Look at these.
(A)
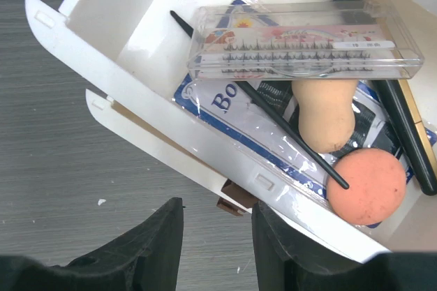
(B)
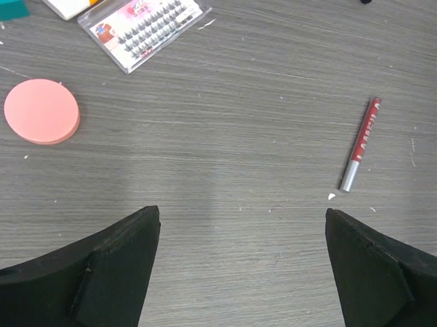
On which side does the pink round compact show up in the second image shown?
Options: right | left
left
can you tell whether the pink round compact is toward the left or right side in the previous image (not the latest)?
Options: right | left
right
